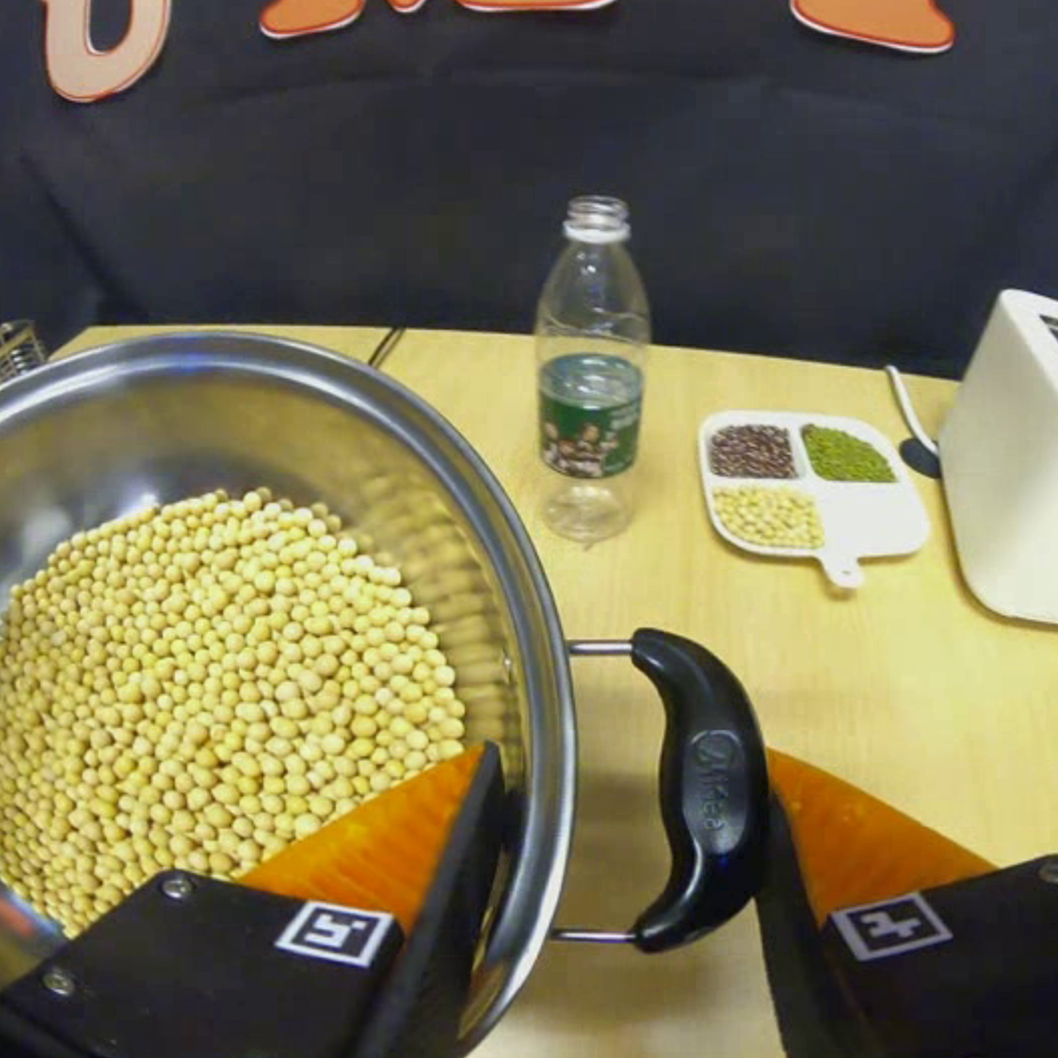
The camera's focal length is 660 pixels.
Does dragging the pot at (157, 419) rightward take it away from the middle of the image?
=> No.
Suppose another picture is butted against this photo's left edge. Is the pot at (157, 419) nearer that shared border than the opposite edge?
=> Yes.
